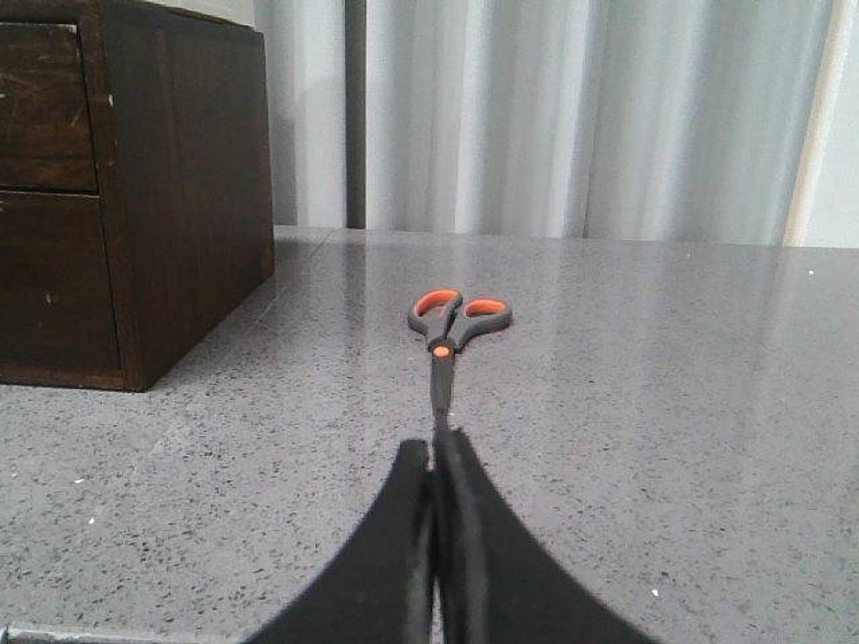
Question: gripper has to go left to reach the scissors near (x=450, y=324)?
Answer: no

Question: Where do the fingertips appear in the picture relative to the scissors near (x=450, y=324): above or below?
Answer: below

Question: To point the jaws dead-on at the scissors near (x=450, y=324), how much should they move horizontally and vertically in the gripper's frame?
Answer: right 13 mm and down 114 mm

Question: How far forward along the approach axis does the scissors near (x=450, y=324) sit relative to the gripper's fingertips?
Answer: around 359 mm

